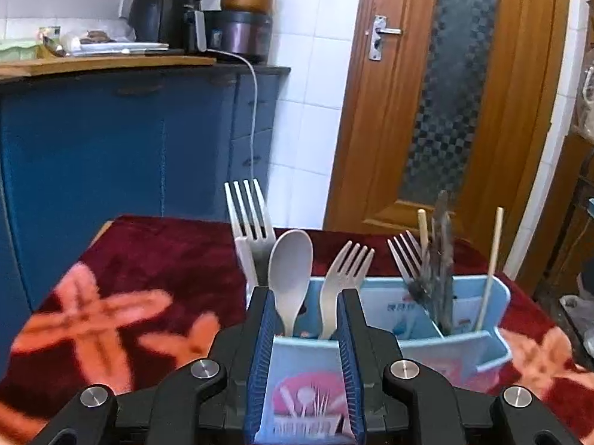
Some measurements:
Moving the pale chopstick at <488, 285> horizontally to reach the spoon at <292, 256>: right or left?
Left
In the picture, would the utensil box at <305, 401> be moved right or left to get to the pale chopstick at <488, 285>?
Right
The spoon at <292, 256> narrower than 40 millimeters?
Yes
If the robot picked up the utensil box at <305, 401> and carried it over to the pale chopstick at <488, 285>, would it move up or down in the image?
Up
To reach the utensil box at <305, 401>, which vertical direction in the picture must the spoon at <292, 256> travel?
Down
